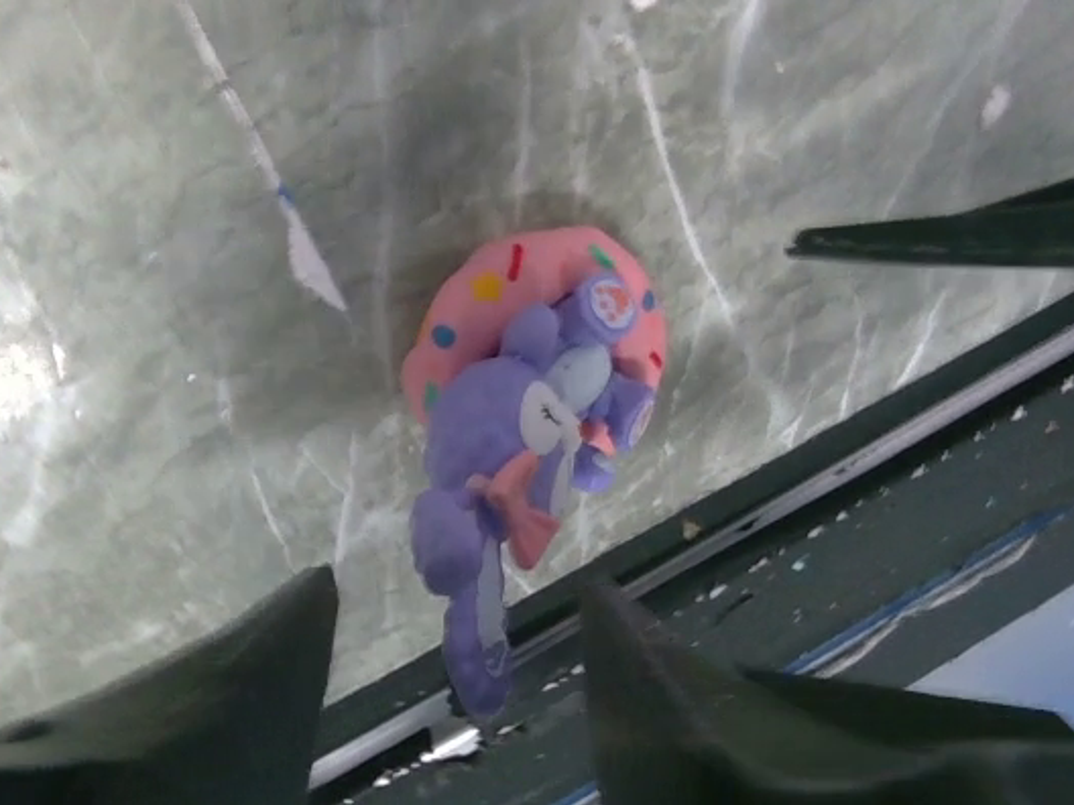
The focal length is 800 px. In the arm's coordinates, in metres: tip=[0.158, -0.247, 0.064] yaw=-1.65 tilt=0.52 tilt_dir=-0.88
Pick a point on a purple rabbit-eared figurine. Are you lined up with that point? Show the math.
Purple rabbit-eared figurine: at (505, 458)
Where the gripper would land: (455, 587)
Offset right in the image ≈ 0.011 m
Offset up in the image ≈ 0.023 m
Image right, in the arm's axes = (cos(yaw), sin(yaw)) = (cos(-1.65), sin(-1.65)) = (-0.079, -0.997)
Image up, in the arm's axes = (-sin(yaw), cos(yaw)) = (0.997, -0.079)
Move = offset right · image right + offset up · image up = 0.011 · (-0.079, -0.997) + 0.023 · (0.997, -0.079) = (0.022, -0.013) m
New position = tip + move = (0.158, -0.247) + (0.022, -0.013) = (0.180, -0.260) m
Distance to move = √(0.022² + (-0.013)²) = 0.026 m
Lined up (within 0.02 m)? 0.026 ≥ 0.02, so no
